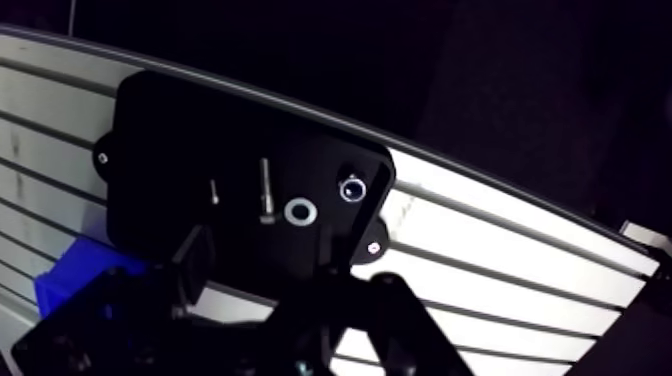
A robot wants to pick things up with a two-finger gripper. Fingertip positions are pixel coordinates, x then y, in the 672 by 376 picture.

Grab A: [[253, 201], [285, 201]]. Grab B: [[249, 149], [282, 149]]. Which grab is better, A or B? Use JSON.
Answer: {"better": "A", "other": "slips"}

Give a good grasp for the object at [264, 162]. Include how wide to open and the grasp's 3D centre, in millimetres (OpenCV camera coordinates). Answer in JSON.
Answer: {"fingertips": [[247, 189], [288, 187]], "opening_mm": 30, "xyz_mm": [-46, -7, 269]}

